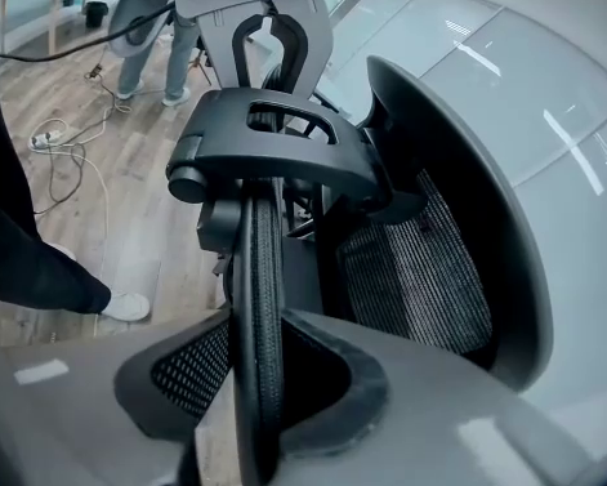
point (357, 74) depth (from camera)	1601mm
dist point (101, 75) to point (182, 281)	1601mm
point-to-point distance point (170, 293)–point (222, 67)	877mm
